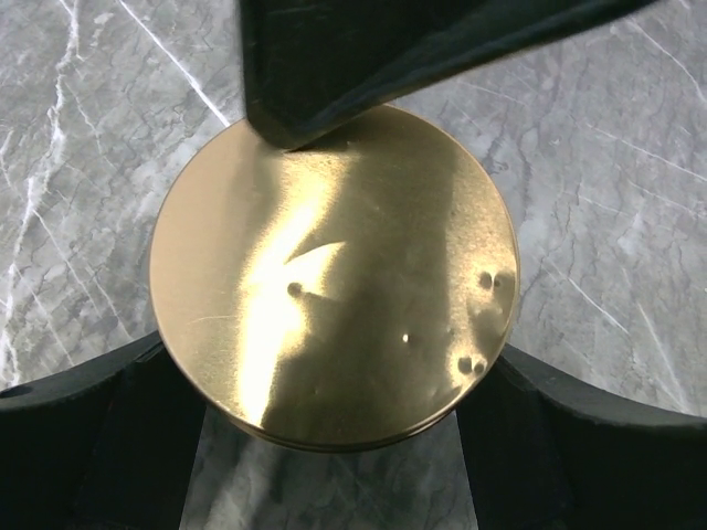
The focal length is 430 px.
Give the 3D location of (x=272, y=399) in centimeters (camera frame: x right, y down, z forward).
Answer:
(-1.5, 2.5, 8.3)

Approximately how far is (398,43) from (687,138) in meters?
0.22

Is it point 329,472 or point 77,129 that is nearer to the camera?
point 329,472

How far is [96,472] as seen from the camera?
7.6 cm

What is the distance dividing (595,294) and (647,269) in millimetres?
30

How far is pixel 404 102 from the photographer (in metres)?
0.20

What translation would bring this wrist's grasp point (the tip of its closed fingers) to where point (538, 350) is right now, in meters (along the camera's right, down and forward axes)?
(0.078, 0.014, 0.017)

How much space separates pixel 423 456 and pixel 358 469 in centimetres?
2.3

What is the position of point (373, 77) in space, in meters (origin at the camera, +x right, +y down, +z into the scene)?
(0.004, -0.034, 0.078)

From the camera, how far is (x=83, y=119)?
17.6 cm

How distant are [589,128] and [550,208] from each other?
0.180 ft

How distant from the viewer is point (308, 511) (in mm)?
136

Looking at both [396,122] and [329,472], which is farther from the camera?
[329,472]

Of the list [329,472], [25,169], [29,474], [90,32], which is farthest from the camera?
[90,32]

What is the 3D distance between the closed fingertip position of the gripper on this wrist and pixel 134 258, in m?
0.08

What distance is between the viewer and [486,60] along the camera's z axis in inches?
2.64

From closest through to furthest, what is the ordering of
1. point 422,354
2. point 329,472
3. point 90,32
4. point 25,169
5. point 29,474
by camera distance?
point 29,474 < point 422,354 < point 329,472 < point 25,169 < point 90,32

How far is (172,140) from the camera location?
0.584 ft

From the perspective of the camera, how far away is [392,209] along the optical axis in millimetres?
99

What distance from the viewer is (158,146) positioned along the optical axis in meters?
0.18

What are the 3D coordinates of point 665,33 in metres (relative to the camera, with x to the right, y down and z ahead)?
(0.179, -0.134, 0.245)

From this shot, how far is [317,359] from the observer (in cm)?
8.6

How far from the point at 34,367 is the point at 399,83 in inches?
5.73

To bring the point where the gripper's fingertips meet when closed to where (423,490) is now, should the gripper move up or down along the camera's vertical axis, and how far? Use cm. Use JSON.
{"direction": "down", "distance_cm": 5.7}

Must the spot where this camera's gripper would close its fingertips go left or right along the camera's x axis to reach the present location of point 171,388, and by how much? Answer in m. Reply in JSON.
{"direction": "left", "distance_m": 0.039}

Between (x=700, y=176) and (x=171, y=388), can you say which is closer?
(x=171, y=388)

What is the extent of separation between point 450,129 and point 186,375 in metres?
0.16
